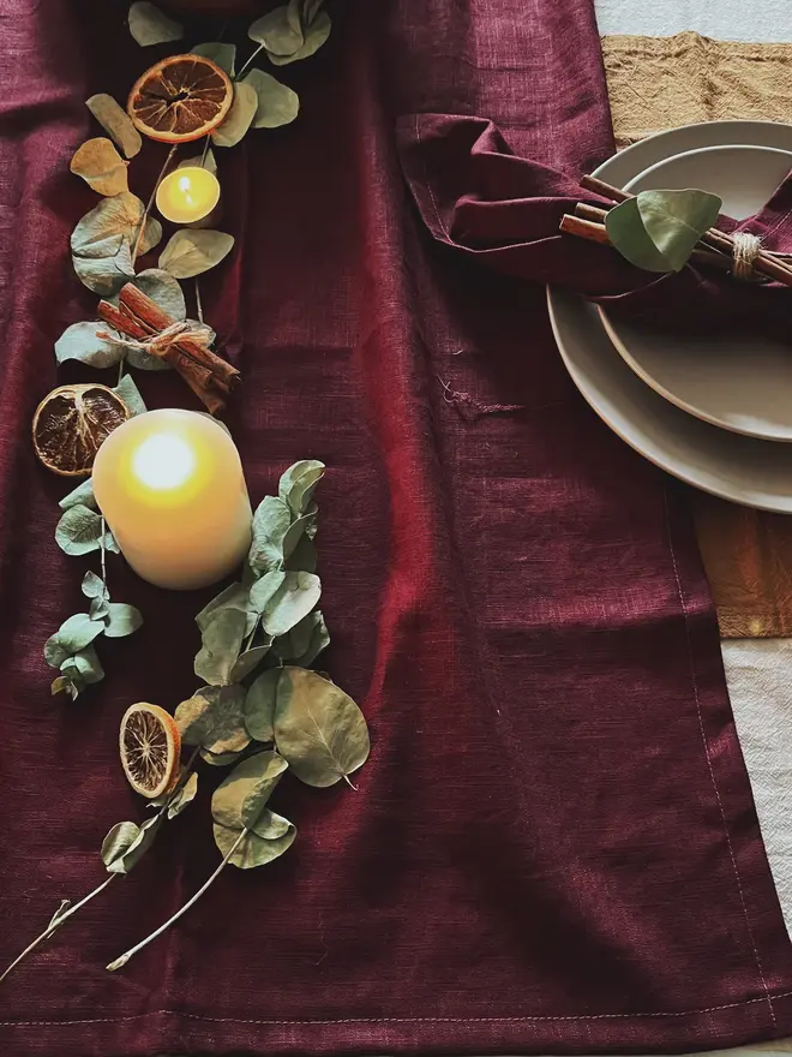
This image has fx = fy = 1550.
How wide must the gripper open to fit around the dried citrus slice at <180, 99>?
=> The width across the dried citrus slice at <180, 99> works out to 6.7 centimeters.
What's the real length of the eucalyptus leaf at <661, 227>, longest dimension?
=> The overall length of the eucalyptus leaf at <661, 227> works out to 6.6 centimeters.
Hey, how wide's the eucalyptus leaf at <661, 227>?
=> Edge to edge, the eucalyptus leaf at <661, 227> spans 4.6 centimeters.
Determine the length of the cinnamon stick bundle at <174, 351>.
=> A ruler laid along the cinnamon stick bundle at <174, 351> would read about 9.2 centimeters.
